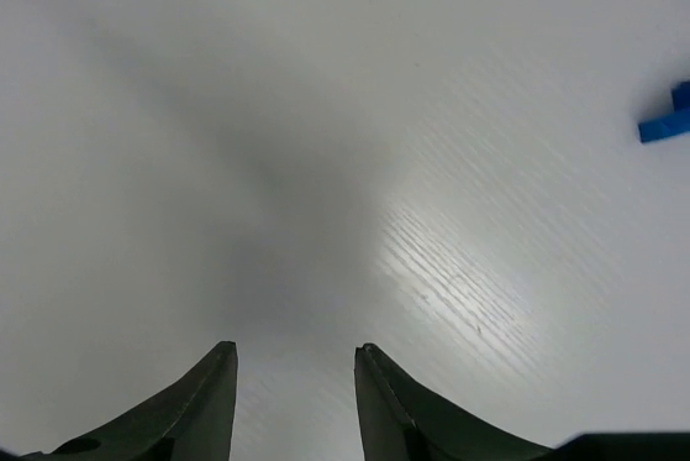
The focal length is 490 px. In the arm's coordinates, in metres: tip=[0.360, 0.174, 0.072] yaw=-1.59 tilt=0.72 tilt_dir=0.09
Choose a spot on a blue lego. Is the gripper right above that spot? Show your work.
Blue lego: pixel (667, 125)
Spot straight below the gripper: (314, 300)
Gap right in the picture ≈ 0.147 m
Gap up in the picture ≈ 0.078 m
Picture right, in the arm's axes = (cos(yaw), sin(yaw)) = (cos(-1.59), sin(-1.59)) = (-0.019, -1.000)
Picture up, in the arm's axes = (-sin(yaw), cos(yaw)) = (1.000, -0.019)
Move = gap right × picture right + gap up × picture up = 0.147 × (-0.019, -1.000) + 0.078 × (1.000, -0.019) = (0.075, -0.148) m
New position = tip + move = (0.360, 0.174) + (0.075, -0.148) = (0.435, 0.026) m
Distance to move = √(0.075² + (-0.148)²) = 0.166 m
Lined up (within 0.02 m)? 0.166 ≥ 0.02, so no
